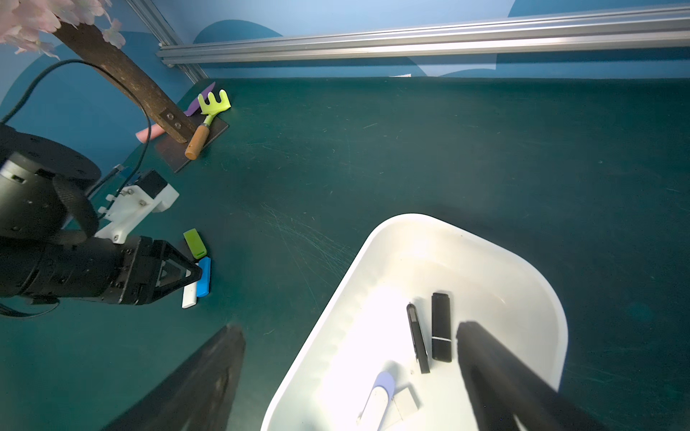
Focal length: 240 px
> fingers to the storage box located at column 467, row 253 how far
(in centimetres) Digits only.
18.9
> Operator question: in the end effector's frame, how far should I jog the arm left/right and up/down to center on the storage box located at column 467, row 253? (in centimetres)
right by 12.1 and down by 5.8
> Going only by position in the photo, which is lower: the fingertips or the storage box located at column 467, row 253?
the fingertips
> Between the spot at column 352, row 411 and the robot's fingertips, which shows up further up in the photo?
the robot's fingertips
